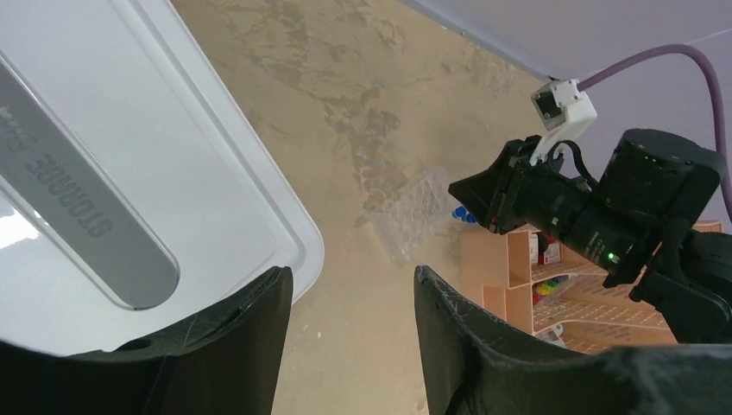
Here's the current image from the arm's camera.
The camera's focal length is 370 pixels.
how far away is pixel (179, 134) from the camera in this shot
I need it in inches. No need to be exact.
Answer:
9 inches
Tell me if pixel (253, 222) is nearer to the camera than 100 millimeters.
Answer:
No
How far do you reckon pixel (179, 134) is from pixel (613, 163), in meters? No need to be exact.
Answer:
0.32 meters
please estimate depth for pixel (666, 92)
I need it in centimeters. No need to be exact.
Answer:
72 centimeters
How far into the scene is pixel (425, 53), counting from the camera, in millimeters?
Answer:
579 millimeters
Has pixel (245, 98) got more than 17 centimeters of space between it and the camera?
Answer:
Yes
